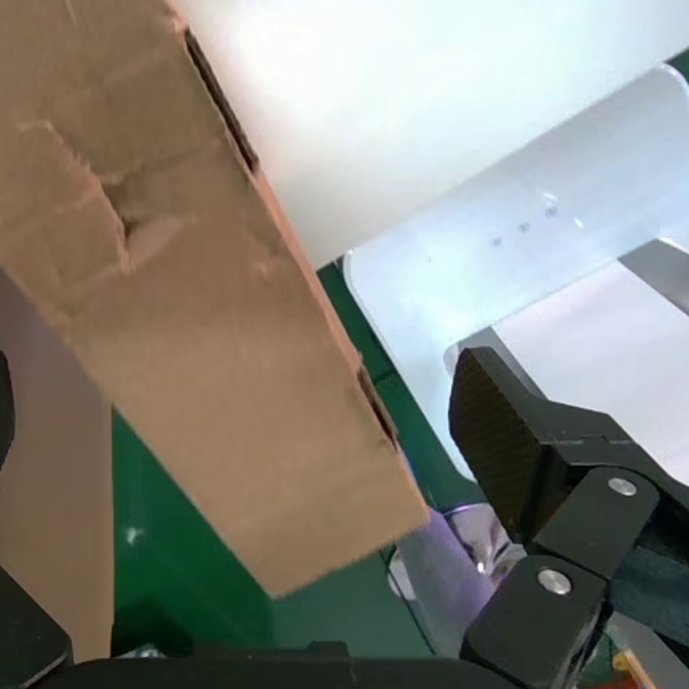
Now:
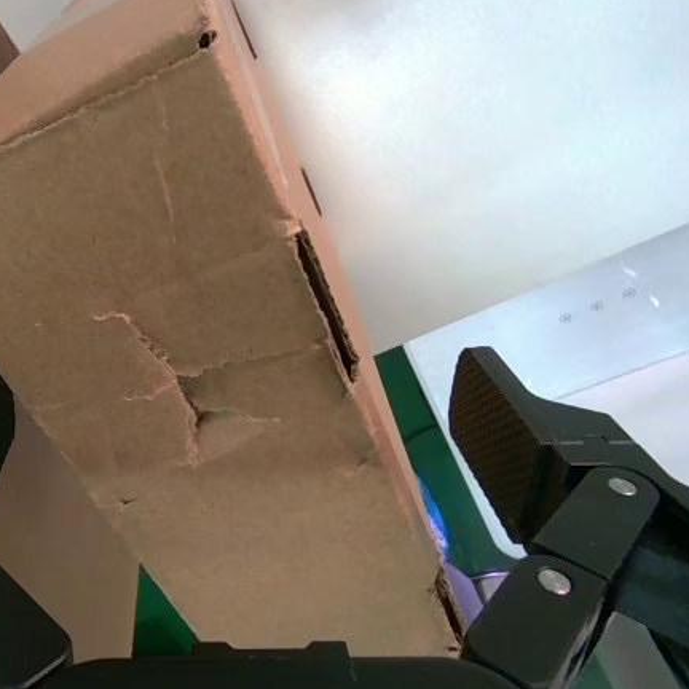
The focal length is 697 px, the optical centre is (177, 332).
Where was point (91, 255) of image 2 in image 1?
[4, 73]
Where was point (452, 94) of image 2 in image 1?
[348, 9]
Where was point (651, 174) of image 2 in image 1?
[538, 68]
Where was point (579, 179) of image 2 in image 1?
[475, 79]
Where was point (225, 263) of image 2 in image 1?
[120, 68]
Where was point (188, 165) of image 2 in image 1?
out of view
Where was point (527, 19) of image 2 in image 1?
out of view
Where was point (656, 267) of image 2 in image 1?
[573, 185]
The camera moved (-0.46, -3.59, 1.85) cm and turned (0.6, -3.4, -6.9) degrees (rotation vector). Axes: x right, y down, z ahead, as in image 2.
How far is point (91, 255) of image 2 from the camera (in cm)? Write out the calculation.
In image 1: (4, 73)
Lens distortion: small
With the camera's turn undone = (4, 73) rotated by (-0.6, 3.4, 6.9) degrees = (79, 68)
Parallax in y = 68 - 255 = -187 px
Pixels from centre = 68 - 332 = -264 px
Depth = (focal length × move down - pixels from centre × move ahead) / parallax = (697 × (-3.59) - (-264) × 1.85) / (-187) = (-2502.23 - (-488.4)) / (-187) = -2013.83 / (-187) = 10.8 cm
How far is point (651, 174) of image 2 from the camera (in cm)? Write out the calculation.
In image 1: (538, 68)
Lens distortion: small
With the camera's turn undone = (538, 68) rotated by (-0.6, 3.4, 6.9) degrees = (621, 116)
Parallax in y = 116 - 174 = -58 px
Pixels from centre = 116 - 332 = -216 px
Depth = (focal length × move down - pixels from centre × move ahead) / parallax = (697 × (-3.59) - (-216) × 1.85) / (-58) = (-2502.23 - (-399.6)) / (-58) = -2102.63 / (-58) = 36.3 cm
